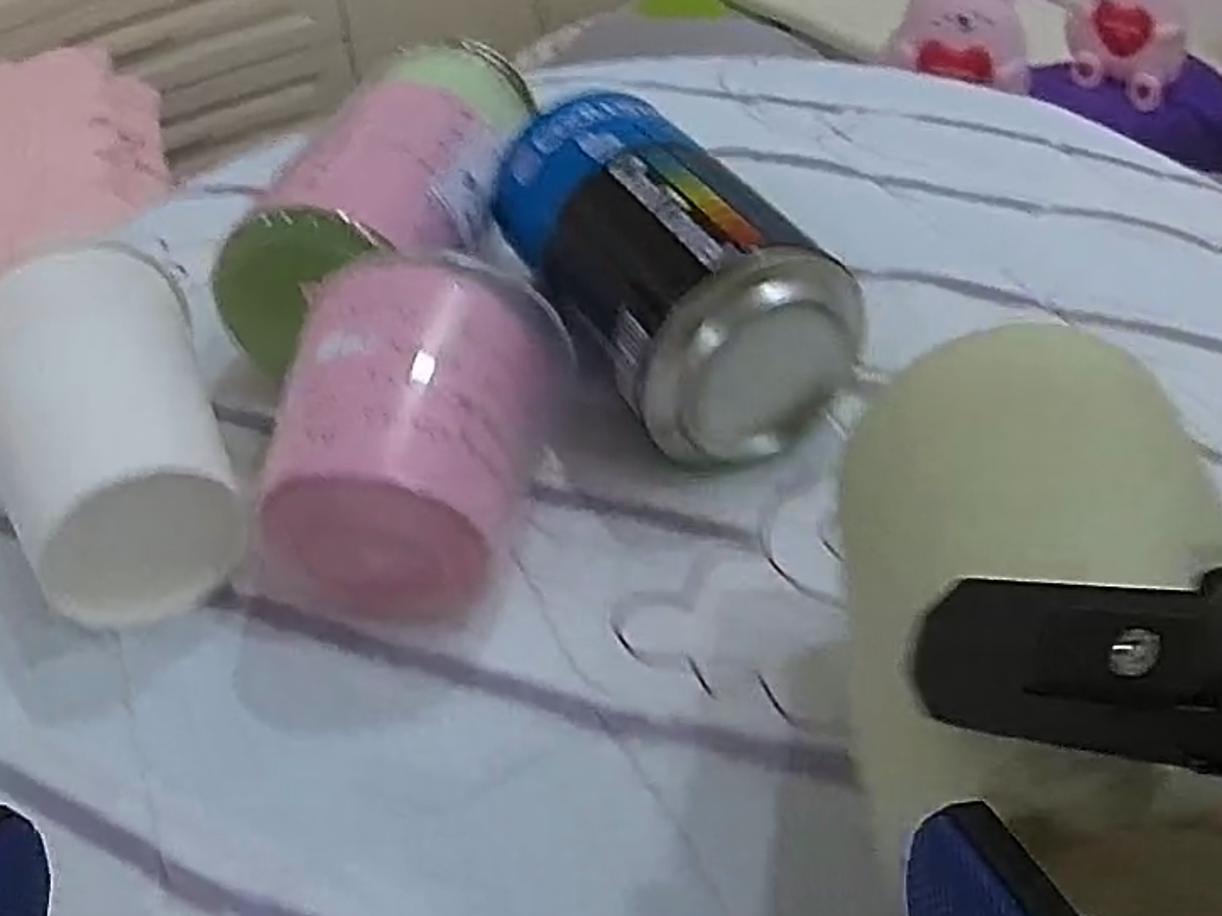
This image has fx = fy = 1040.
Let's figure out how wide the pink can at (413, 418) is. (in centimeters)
5.6 centimeters
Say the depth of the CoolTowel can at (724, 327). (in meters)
0.229 meters
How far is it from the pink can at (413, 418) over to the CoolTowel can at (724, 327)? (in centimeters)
7.4 centimeters
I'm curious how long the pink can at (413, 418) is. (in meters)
0.086 meters
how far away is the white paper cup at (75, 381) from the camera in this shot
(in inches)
9.2 inches
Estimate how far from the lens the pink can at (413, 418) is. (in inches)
8.5 inches
